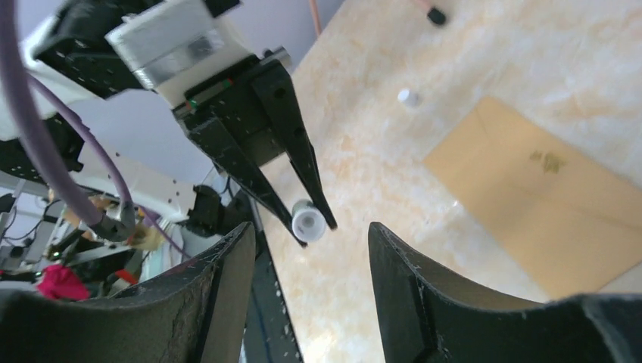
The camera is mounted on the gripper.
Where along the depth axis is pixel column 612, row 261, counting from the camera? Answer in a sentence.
The camera is 26.1 centimetres from pixel column 612, row 261.
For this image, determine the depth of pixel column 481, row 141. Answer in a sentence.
Its depth is about 37.7 centimetres.
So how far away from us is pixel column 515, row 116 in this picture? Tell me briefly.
About 35.7 centimetres from the camera.
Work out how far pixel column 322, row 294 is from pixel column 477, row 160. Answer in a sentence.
It comes to 28.0 centimetres.
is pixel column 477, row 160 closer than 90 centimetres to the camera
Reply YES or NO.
YES.
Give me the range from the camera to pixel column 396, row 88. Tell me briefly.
Depth: 51.0 centimetres.
